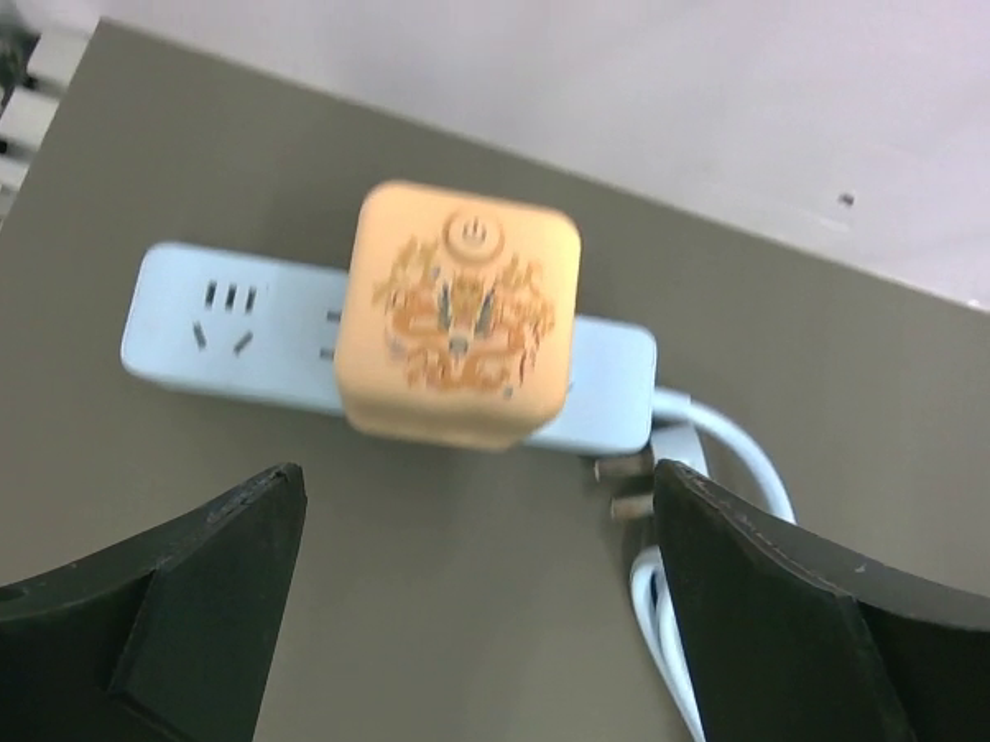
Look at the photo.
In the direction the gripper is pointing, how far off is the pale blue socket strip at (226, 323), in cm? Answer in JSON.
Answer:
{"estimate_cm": 7}
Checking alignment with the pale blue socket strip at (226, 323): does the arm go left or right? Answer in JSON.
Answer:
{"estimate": "left"}
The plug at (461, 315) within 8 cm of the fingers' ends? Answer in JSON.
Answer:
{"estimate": true}
